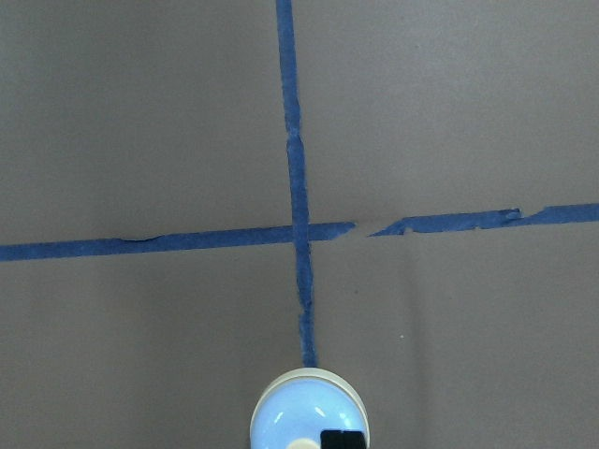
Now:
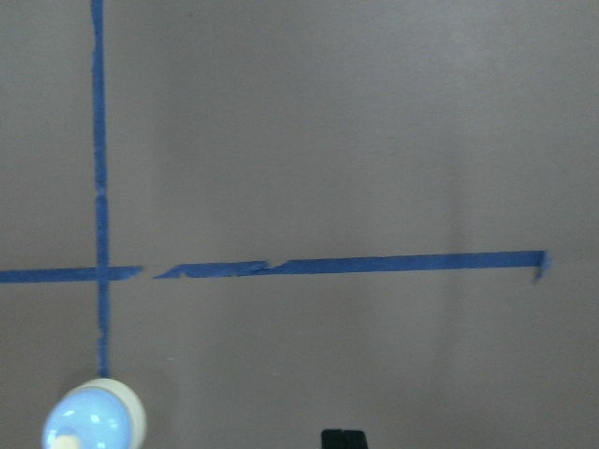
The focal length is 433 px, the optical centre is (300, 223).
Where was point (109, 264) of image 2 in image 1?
[310, 220]
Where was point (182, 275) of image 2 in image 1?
[409, 230]
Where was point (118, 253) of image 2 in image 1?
[321, 209]
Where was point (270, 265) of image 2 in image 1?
[524, 213]
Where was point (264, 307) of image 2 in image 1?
[519, 264]
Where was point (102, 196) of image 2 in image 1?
[296, 138]
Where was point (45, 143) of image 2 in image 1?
[219, 79]
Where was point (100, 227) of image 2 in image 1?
[297, 177]
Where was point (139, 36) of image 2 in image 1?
out of view
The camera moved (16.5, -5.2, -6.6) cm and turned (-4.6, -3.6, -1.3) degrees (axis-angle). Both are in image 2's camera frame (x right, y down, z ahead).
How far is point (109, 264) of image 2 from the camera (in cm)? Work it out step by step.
Match in image 1: (310, 220)
Lens distortion: small
Corrected for the turn = (310, 220) rotated by (4.6, 3.6, 1.3) degrees = (338, 186)
Parallax in x = 338 - 109 = 229 px
Pixels from centre = 338 - 300 = 38 px
Depth = (focal length * move right - pixels from centre * move ahead) / parallax = (433 * 16.5 - 38 * (-6.6)) / 229 = (7144.5 - (-250.8)) / 229 = 7395.3 / 229 = 32.3 cm
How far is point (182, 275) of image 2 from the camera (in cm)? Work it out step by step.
Match in image 1: (409, 230)
Lens distortion: small
Corrected for the turn = (409, 230) rotated by (4.6, 3.6, 1.3) degrees = (439, 198)
Parallax in x = 439 - 182 = 257 px
Pixels from centre = 439 - 300 = 139 px
Depth = (focal length * move right - pixels from centre * move ahead) / parallax = (433 * 16.5 - 139 * (-6.6)) / 257 = (7144.5 - (-917.4)) / 257 = 8061.9 / 257 = 31.4 cm
